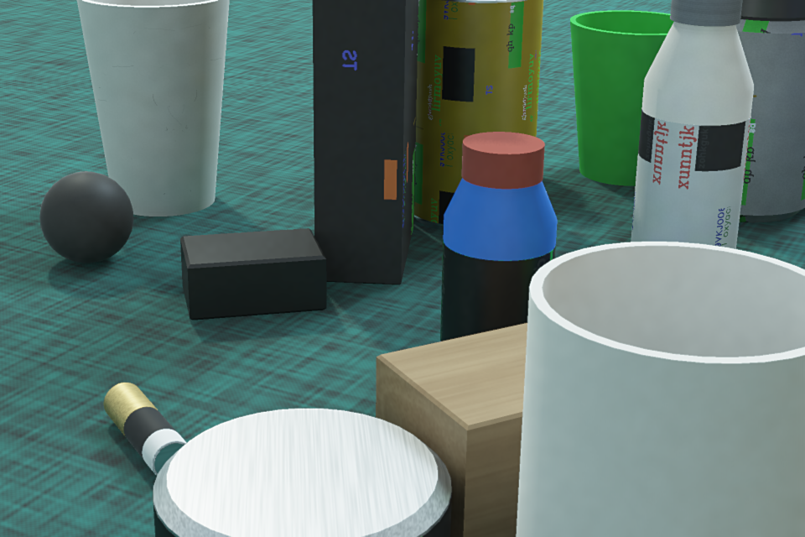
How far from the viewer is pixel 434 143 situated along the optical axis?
66.0 cm

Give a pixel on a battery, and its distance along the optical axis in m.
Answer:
[142, 424], 0.450 m

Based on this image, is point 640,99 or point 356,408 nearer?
point 356,408

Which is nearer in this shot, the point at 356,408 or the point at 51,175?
the point at 356,408

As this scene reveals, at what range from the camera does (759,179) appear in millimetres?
682

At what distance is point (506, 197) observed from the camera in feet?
1.569

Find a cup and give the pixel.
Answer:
(612,87)

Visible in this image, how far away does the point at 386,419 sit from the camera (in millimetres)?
425

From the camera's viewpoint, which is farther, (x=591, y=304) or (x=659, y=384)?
(x=591, y=304)

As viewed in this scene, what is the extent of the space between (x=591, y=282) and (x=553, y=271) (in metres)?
0.020

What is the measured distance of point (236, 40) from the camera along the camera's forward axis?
3.654 ft

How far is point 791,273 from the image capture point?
34.4 cm

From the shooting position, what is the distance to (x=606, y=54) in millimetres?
723

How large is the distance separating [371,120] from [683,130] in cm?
13.5

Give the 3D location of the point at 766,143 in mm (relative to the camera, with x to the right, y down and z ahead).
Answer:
(185, -63, 675)

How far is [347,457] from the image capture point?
387mm

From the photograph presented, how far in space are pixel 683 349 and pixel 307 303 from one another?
0.237m

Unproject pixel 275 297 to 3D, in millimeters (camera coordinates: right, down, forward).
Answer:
(-54, 12, 570)

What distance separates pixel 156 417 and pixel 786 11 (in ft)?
1.254
